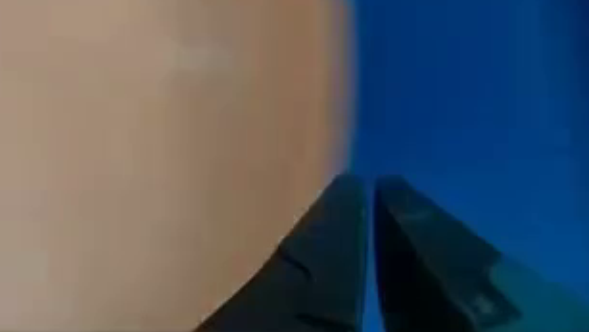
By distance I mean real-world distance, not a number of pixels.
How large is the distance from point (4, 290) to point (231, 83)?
73 mm

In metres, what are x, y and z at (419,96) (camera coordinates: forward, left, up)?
(0.150, -0.031, 0.017)

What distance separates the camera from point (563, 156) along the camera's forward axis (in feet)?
0.499

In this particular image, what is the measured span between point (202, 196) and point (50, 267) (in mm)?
40

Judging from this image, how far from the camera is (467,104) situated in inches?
5.92

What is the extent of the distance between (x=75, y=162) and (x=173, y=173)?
2.3 centimetres

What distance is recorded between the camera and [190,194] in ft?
0.498

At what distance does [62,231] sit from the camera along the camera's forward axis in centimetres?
15.2

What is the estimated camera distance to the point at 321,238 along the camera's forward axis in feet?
0.260

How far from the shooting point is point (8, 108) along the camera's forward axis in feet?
0.483

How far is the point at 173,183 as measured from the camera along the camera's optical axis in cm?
15.1

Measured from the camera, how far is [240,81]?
0.147m

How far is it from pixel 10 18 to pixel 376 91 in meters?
0.088

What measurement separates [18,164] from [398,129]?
91mm

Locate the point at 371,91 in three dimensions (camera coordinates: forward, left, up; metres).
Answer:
(0.150, -0.019, 0.018)

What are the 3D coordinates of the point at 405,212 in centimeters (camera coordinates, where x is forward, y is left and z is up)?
(8.7, -1.6, -0.6)

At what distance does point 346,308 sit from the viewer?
0.211ft
